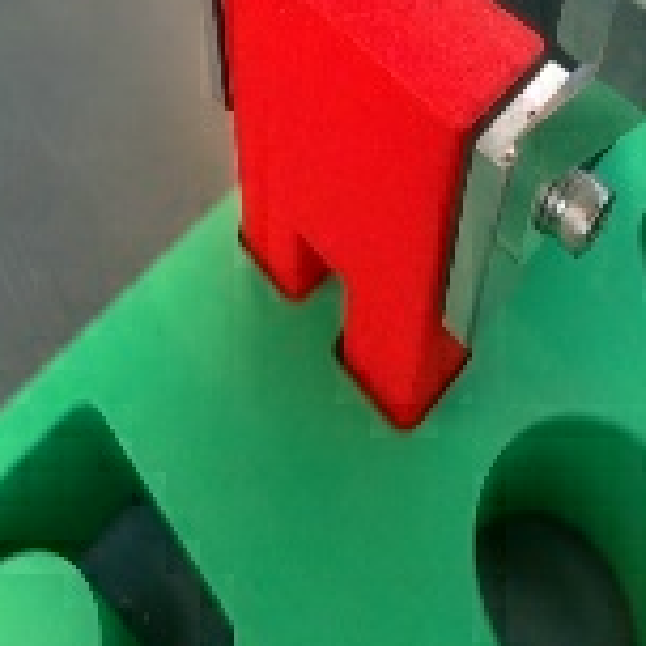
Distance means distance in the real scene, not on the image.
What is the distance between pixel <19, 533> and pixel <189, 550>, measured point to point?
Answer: It comes to 5.5 cm.
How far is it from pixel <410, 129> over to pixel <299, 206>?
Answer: Estimated: 4.3 cm.
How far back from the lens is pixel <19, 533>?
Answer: I'd say 17.3 cm.
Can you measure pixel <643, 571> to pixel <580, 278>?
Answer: Roughly 5.9 cm.
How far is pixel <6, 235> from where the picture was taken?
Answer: About 25.1 cm.
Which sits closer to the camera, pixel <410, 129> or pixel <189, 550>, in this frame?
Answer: Pixel <410, 129>, I think.
